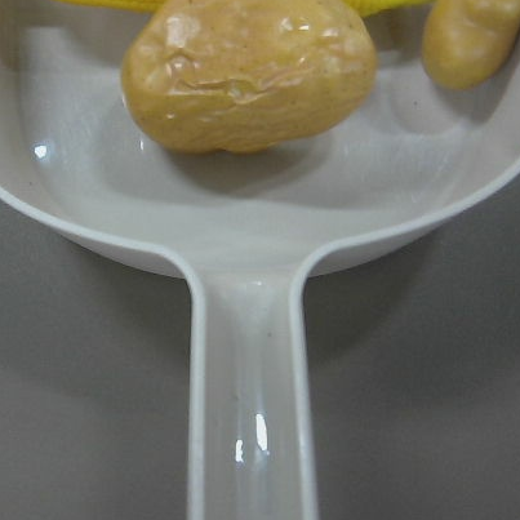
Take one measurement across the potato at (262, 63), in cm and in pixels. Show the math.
Actual span ≈ 8.7 cm
Endpoints: (122, 67), (375, 61)
Apparent span = √((375 - 122)² + (67 - 61)²) = 253 px
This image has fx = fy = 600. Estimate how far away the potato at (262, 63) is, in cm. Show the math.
Distance = focal length × actual span / apparent span = 600 × 8.7 / 253 = 20.6 cm
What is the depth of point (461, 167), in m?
0.229
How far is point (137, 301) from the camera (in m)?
0.231
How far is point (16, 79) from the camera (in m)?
0.250
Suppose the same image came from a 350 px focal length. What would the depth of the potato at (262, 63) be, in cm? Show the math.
Distance = focal length × actual span / apparent span = 350 × 8.7 / 253 = 12.0 cm
